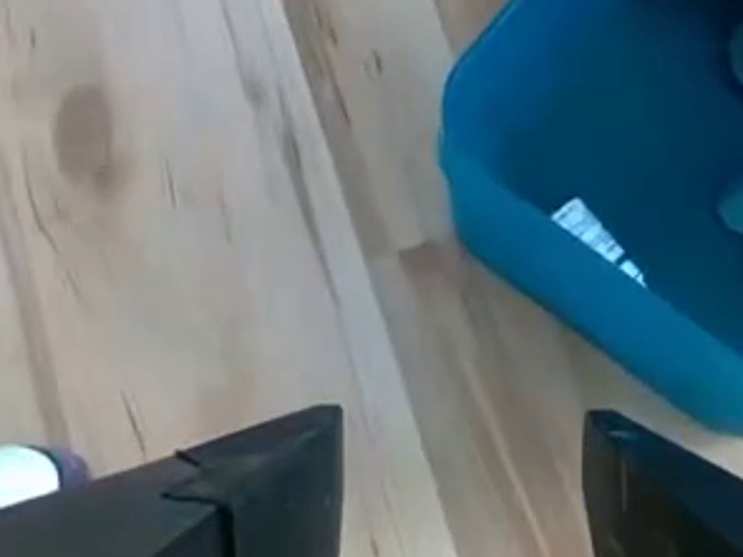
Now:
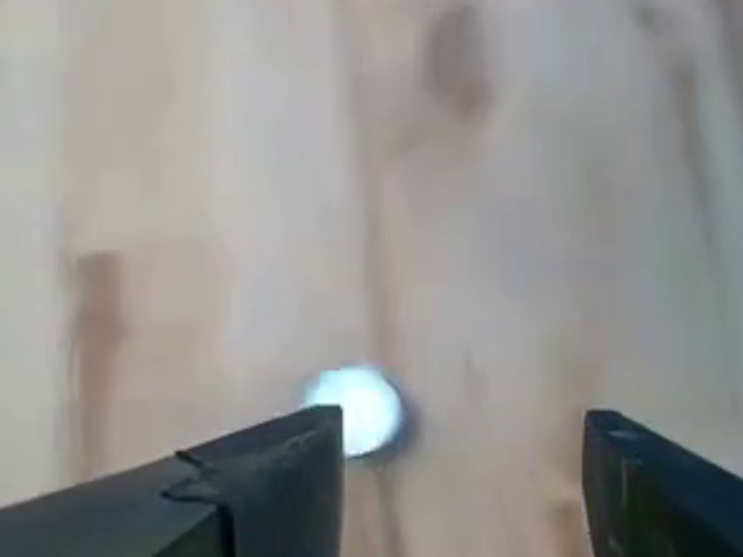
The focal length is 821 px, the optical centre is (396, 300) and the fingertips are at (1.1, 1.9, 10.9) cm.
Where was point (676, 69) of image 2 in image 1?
[283, 139]
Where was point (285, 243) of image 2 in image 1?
out of view
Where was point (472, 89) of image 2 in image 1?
[106, 166]
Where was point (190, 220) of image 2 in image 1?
out of view
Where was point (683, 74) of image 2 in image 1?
[290, 144]
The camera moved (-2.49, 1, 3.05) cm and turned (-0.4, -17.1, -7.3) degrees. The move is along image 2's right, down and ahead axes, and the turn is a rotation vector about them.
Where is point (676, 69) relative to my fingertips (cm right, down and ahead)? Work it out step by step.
In image 1: (283, 139)
Lens distortion: small
With the camera's turn undone = (283, 139) rotated by (0.4, 17.1, 7.3) degrees = (551, 134)
Parallax in x = 551 - 676 = -125 px
Pixels from centre = 551 - 396 = 155 px
Depth = (focal length * move right - pixels from centre * move ahead) / parallax = (821 * (-2.49) - 155 * 3.05) / (-125) = (-2044.29 - 472.75) / (-125) = -2517.04 / (-125) = 20.1 cm
Right of the camera = (x - centre x) * depth / focal length = (676 - 396) * 20.1 / 821 = 6.9 cm
Down from the camera = (y - centre y) * depth / focal length = (69 - 300) * 20.1 / 821 = -5.7 cm
From the fingertips = (right, down, depth) - fingertips = (6.9, -5.7, 20.1) - (1.1, 1.9, 10.9) = (5.8, -7.6, 9.2) cm
Between the fingers? no
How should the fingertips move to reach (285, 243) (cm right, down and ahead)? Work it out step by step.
In image 1: out of view, so can't triangulate
Depth by eye ≈ 21.4 cm
Right of the camera = (x - centre x) * depth / focal length = (285 - 396) * 21.4 / 821 = -2.9 cm
Down from the camera = (y - centre y) * depth / focal length = (243 - 300) * 21.4 / 821 = -1.5 cm
From the fingertips = (right, down, depth) - fingertips = (-2.9, -1.5, 21.4) - (1.1, 1.9, 10.9) = (-4.0, -3.4, 10.5) cm
Between the fingers? no
